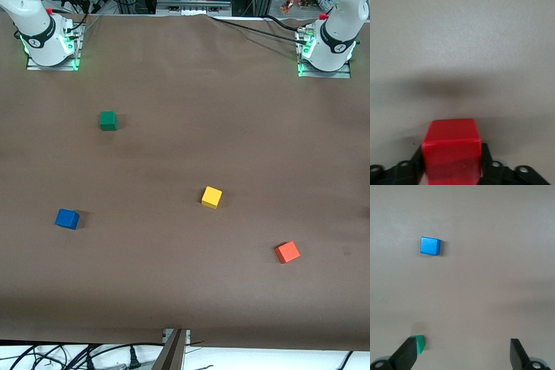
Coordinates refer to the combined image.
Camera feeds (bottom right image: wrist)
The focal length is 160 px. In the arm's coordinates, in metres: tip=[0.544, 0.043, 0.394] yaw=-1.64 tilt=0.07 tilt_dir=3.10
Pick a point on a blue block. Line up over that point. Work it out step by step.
Blue block: pixel (430, 246)
Going straight down, the gripper lands at: (471, 280)
Gap right in the image ≈ -0.121 m
Gap up in the image ≈ 0.114 m
Image right, in the arm's axes = (cos(yaw), sin(yaw)) = (cos(-1.64), sin(-1.64)) = (-0.069, -0.998)
Image up, in the arm's axes = (-sin(yaw), cos(yaw)) = (0.998, -0.069)
Move = gap right · image right + gap up · image up = -0.121 · (-0.069, -0.998) + 0.114 · (0.998, -0.069) = (0.122, 0.113) m
Goal = tip + move = (0.544, 0.043) + (0.122, 0.113) = (0.666, 0.156) m
Length of the move = √(0.122² + 0.113²) = 0.166 m
Lined up before moving (within 0.02 m)? 0.166 ≥ 0.02, so no
